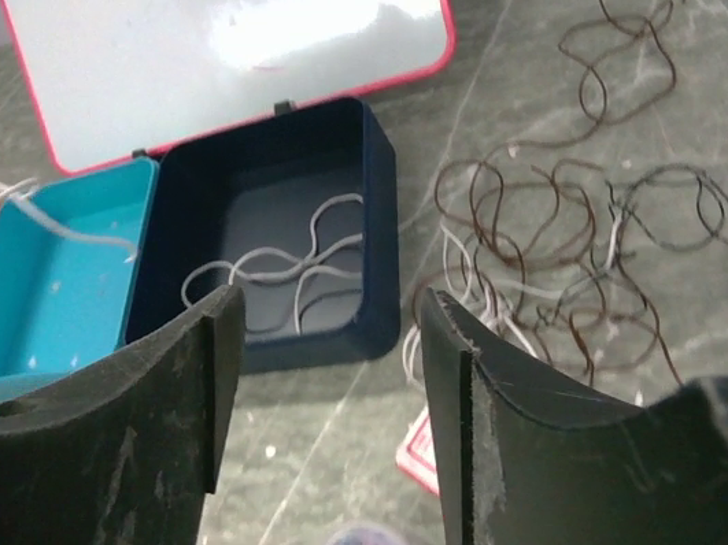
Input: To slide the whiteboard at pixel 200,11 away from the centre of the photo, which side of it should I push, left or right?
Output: Right
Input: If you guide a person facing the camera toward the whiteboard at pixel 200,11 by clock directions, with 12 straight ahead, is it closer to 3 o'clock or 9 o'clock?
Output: 3 o'clock
